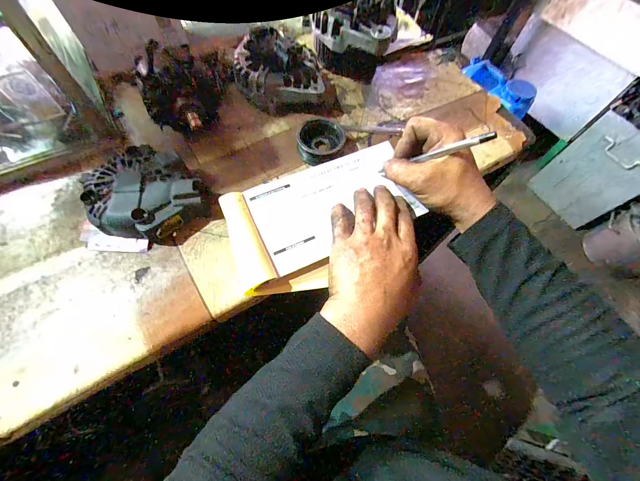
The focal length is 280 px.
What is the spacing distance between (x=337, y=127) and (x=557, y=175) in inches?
57.84

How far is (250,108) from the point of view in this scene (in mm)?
407

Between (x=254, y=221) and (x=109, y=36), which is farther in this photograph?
(x=109, y=36)

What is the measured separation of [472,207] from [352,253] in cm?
13.8

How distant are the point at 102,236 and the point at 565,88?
1739mm

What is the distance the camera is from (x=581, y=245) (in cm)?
127.9

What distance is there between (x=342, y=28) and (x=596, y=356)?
1.533 ft

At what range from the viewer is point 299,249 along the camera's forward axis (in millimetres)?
318

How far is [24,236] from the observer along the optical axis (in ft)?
1.025

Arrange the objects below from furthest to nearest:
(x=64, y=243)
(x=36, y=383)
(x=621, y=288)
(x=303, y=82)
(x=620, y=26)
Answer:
(x=621, y=288) → (x=620, y=26) → (x=303, y=82) → (x=64, y=243) → (x=36, y=383)

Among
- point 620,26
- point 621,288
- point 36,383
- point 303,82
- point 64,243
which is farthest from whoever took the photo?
point 621,288

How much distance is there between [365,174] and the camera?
352 millimetres

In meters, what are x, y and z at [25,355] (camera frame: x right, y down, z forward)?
(-0.275, 0.107, 0.262)

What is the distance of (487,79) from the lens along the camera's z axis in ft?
3.896

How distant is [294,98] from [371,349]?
0.334 meters

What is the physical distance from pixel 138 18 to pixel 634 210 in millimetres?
1675

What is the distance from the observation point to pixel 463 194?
11.53 inches

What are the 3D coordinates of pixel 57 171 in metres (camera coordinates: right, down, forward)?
(-0.326, -0.086, 0.347)

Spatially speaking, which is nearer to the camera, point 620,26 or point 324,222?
point 324,222

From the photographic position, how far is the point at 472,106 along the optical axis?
44.9cm

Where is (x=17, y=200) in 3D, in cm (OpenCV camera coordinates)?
(-35.7, -4.7, 33.0)

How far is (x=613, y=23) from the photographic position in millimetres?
1026
